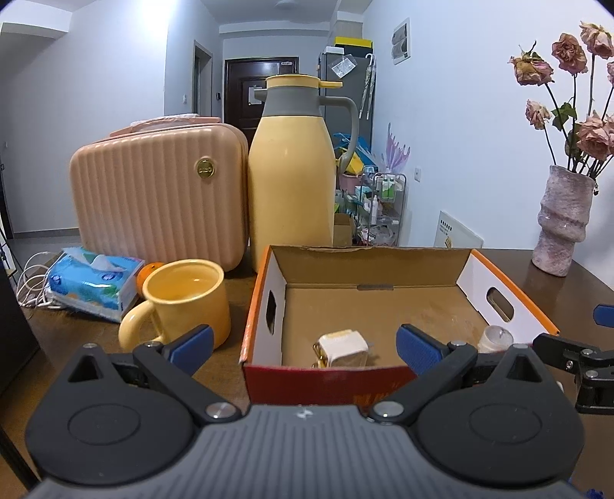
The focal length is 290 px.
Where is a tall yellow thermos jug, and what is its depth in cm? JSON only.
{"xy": [292, 165], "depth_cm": 38.4}
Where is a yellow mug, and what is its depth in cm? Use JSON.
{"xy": [180, 288], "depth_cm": 33.7}
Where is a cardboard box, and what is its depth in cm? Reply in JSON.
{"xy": [310, 293], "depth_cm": 41.6}
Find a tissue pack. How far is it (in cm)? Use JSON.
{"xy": [92, 283], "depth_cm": 30.0}
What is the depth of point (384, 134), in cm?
234.8
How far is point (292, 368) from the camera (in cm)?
20.0
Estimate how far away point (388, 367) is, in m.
0.200
